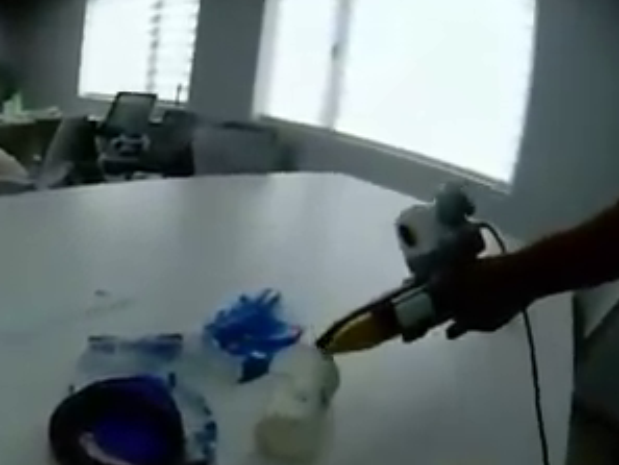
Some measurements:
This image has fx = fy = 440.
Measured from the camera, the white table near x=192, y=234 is 0.77 m away.
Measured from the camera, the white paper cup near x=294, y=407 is 0.35 m away.
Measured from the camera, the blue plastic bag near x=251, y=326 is 0.50 m away.
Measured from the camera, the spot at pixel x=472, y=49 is 2.21 m away.
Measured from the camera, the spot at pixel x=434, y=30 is 2.32 m away.
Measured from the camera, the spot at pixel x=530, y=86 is 2.04 m away.
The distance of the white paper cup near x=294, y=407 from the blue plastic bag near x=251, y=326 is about 0.16 m.
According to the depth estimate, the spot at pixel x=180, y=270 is 0.63 m from the camera.
